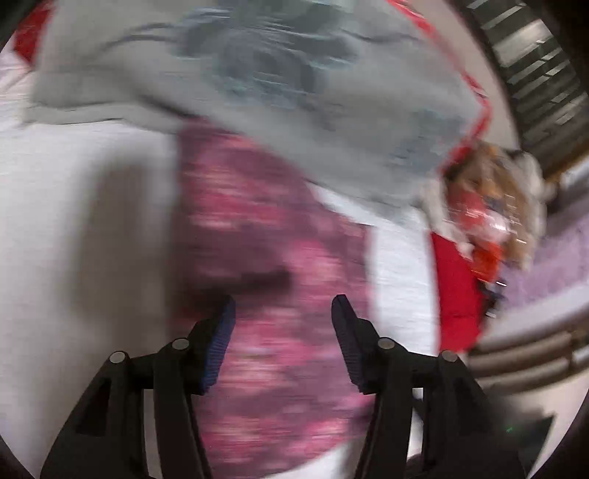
the red garment at column 457, row 295 distance from viewpoint	47.3 cm
